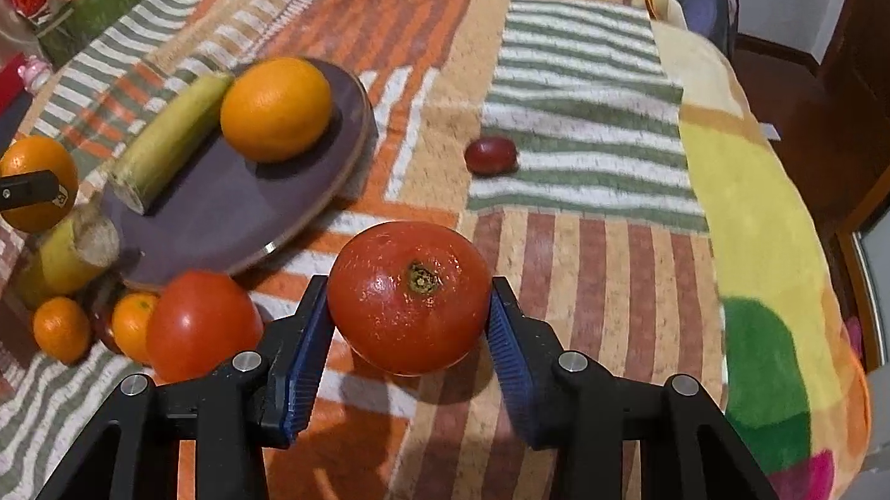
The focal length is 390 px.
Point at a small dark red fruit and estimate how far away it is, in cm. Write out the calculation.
Pixel: (488, 154)
Endpoints: (464, 155), (516, 155)
Span in pixels = 516 − 464 = 52 px
True span ≈ 2.8 cm
Depth = focal length × true span / span in pixels = 390 × 2.8 / 52 = 21.0 cm
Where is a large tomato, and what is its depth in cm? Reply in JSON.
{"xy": [408, 288], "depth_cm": 9.5}
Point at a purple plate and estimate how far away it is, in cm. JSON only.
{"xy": [225, 211], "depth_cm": 20.2}
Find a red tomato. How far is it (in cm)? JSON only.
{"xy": [204, 320], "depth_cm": 12.0}
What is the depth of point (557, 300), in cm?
14.7
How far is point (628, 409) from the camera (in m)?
0.062
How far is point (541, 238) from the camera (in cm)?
16.4
